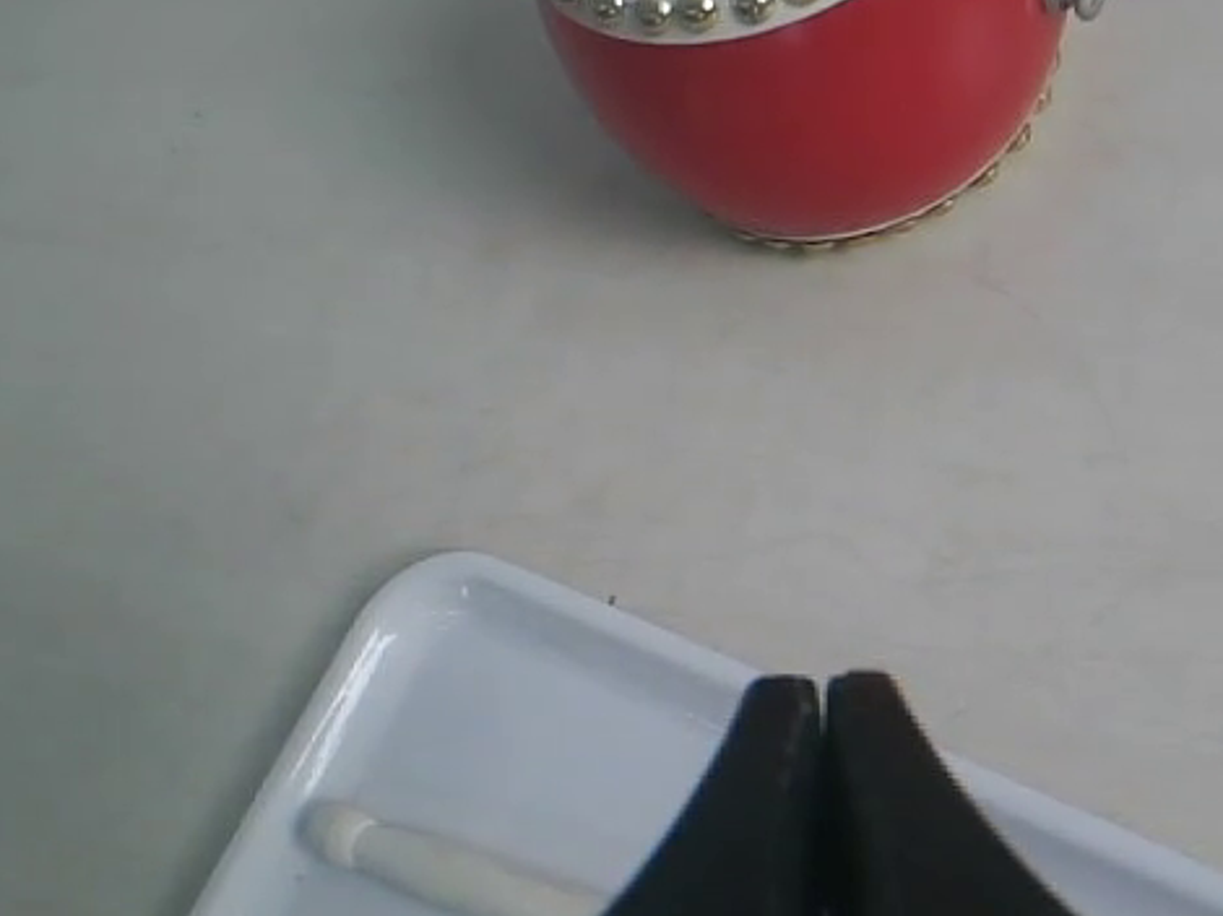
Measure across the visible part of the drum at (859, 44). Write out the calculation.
Actual span ≈ 12.7 cm
Endpoints: (555, 44), (1057, 44)
Span in the image = 1057 - 555 = 502 px
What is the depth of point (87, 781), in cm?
36.7
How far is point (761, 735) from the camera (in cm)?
10.2
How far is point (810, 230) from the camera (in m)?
0.348
